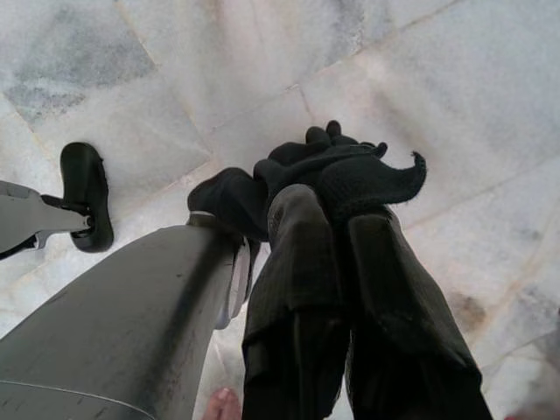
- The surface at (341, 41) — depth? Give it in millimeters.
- 589 millimeters
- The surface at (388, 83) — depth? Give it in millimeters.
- 601 millimeters
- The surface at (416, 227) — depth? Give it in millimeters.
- 649 millimeters
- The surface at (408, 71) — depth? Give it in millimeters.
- 598 millimeters
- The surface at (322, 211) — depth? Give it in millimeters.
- 79 millimeters
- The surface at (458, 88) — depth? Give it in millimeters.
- 605 millimeters
